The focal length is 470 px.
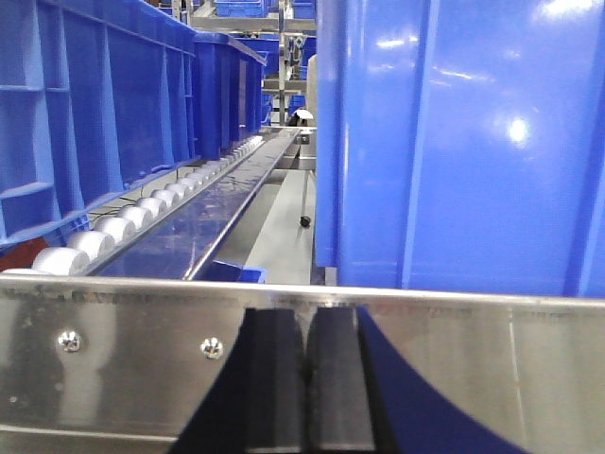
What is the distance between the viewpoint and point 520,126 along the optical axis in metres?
0.19

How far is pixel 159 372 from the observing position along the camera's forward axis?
208 millimetres

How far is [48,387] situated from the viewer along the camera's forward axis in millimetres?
206

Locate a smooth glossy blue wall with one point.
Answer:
[463, 142]

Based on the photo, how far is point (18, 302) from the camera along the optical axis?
7.85 inches

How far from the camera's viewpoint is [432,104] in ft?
0.63

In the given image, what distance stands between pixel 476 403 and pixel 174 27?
0.47 m

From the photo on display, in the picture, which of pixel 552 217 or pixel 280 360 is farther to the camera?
pixel 552 217

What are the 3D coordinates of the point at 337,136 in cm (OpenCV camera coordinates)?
(1.7, -3.5, 21.1)

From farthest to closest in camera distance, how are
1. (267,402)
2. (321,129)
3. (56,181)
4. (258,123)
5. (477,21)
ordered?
(258,123), (56,181), (321,129), (477,21), (267,402)

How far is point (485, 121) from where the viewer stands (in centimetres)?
19.1

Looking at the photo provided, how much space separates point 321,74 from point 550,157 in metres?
0.11

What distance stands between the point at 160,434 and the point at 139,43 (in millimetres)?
338

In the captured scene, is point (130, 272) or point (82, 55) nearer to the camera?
point (130, 272)

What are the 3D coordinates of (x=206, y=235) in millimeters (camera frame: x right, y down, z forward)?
(-51, 12, 257)

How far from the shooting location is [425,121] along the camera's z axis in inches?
7.51

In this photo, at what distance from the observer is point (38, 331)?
0.21 meters

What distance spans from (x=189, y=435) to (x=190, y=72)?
56.0cm
